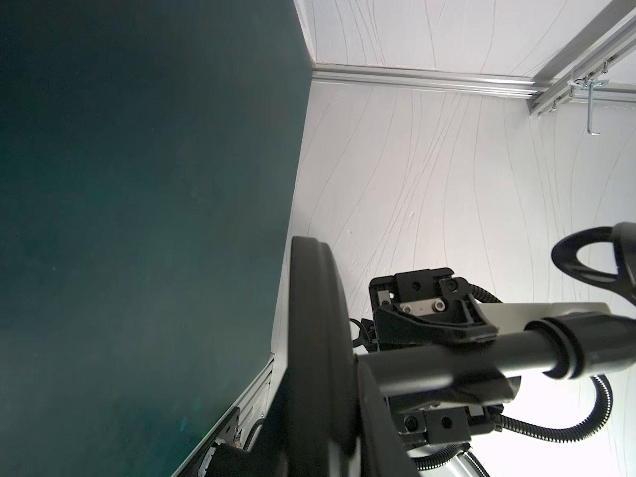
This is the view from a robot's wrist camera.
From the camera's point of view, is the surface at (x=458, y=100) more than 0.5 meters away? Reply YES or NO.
YES
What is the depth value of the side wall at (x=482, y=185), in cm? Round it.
63 centimeters
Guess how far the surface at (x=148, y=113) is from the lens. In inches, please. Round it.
9 inches
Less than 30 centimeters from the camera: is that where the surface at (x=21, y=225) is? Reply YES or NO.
YES
